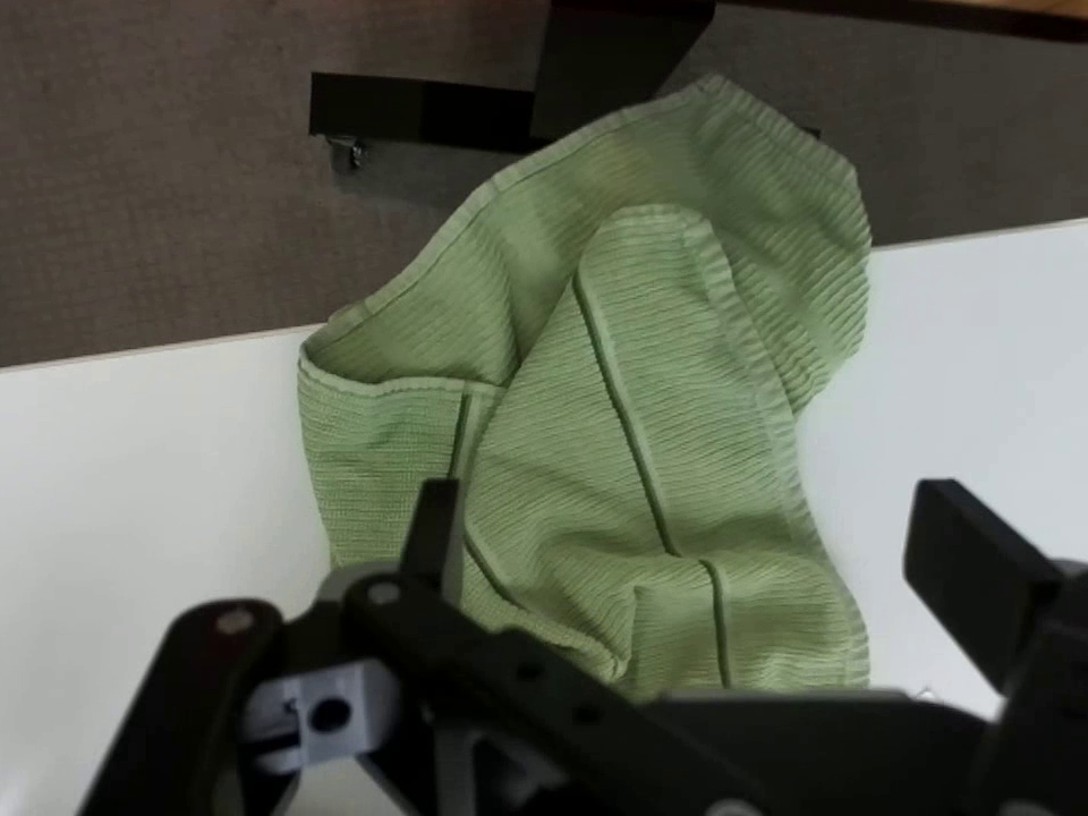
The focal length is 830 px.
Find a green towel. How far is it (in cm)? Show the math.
Location: (585, 364)
Endpoints: (299, 386), (821, 388)
Span in the image = sqrt((821 - 299)**2 + (388 - 386)**2) = 522 px
True span ~ 23.4 cm
Depth = focal length * true span / span in the image = 830 * 23.4 / 522 = 37.2 cm
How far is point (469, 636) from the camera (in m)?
0.100
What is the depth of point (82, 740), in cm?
42.4
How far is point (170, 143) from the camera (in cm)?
115.7
